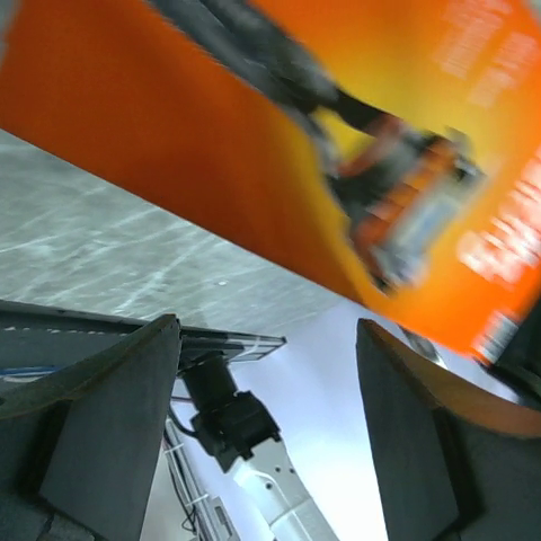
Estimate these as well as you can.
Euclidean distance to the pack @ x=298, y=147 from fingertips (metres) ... 0.060
